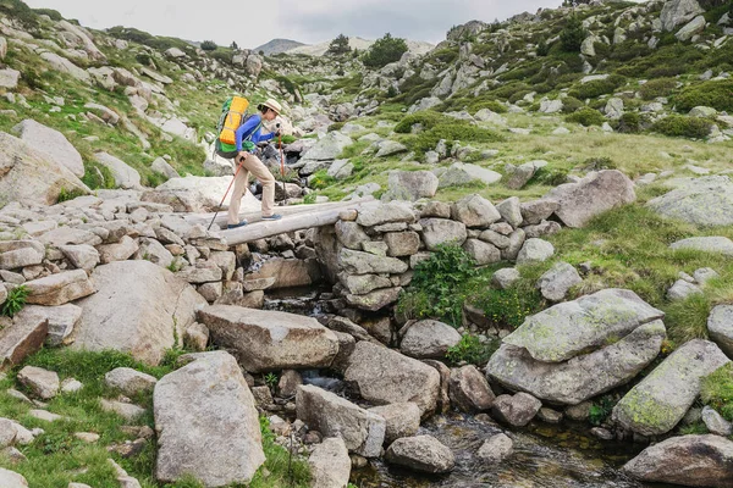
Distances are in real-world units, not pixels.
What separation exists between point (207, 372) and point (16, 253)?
4.79 meters

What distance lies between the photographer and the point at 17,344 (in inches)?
351

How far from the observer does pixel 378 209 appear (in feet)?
54.5

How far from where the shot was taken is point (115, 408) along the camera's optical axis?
28.1ft

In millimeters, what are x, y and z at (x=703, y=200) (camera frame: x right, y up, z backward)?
(10716, 1381, -15984)

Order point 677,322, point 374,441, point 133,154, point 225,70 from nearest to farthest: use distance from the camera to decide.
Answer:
point 374,441 → point 677,322 → point 133,154 → point 225,70

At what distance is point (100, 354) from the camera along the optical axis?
9742mm

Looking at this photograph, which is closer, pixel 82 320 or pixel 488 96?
pixel 82 320

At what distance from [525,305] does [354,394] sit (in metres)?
5.46

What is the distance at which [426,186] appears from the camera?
20.5 meters

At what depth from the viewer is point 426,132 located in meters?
29.7

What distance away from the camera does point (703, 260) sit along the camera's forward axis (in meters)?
13.6

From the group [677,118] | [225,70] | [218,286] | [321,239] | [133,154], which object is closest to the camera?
[218,286]

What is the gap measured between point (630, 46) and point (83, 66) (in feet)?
166

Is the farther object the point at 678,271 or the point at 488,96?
the point at 488,96

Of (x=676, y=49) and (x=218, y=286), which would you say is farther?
(x=676, y=49)

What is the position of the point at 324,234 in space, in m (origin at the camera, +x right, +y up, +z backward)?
(-1.56, 0.34, -18.53)

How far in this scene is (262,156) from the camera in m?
34.1

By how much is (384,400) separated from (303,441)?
263 centimetres

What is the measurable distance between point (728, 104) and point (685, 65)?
12.3 metres

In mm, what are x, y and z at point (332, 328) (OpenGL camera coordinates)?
(-1006, -2542, -15031)

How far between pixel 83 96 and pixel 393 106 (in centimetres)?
4153

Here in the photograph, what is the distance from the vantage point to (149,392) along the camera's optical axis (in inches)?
362
